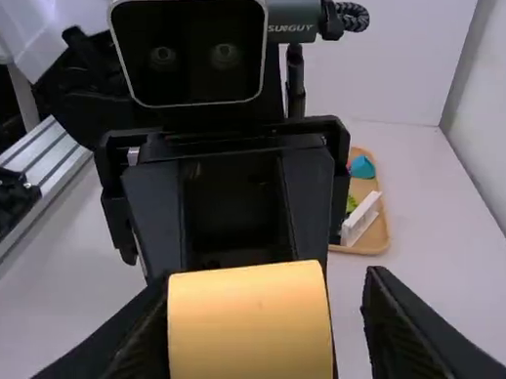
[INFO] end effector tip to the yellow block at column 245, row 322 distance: 2.0 cm.
